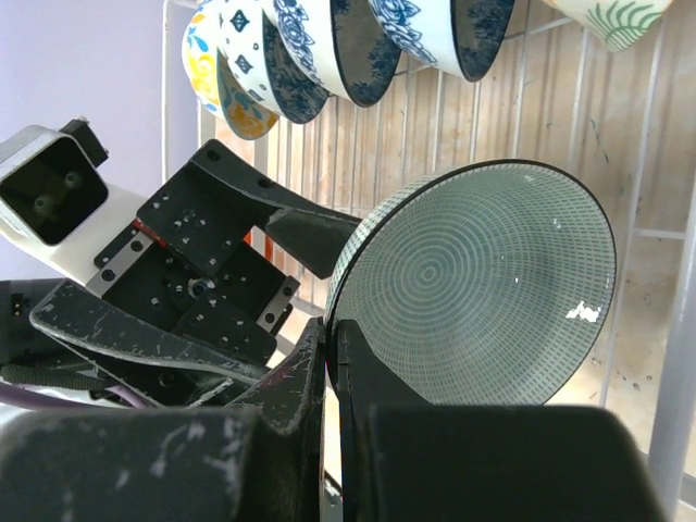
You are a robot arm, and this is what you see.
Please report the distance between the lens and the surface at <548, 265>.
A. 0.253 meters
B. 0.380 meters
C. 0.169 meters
C

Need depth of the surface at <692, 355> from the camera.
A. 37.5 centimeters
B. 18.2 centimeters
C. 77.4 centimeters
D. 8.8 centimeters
B

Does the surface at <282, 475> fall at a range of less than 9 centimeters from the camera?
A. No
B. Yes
B

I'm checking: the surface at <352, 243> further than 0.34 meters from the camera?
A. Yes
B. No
B

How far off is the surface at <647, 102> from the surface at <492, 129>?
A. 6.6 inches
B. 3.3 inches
B

